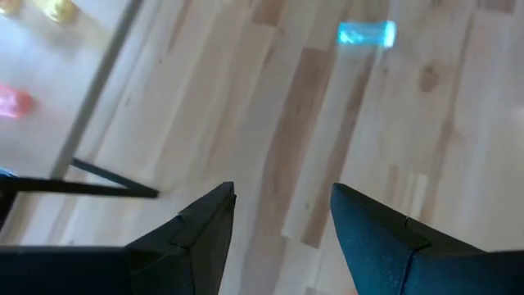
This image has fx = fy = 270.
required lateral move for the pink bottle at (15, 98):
Left
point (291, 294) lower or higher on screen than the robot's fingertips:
Lower
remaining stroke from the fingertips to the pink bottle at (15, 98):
0.10m
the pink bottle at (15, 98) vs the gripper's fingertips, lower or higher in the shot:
Higher
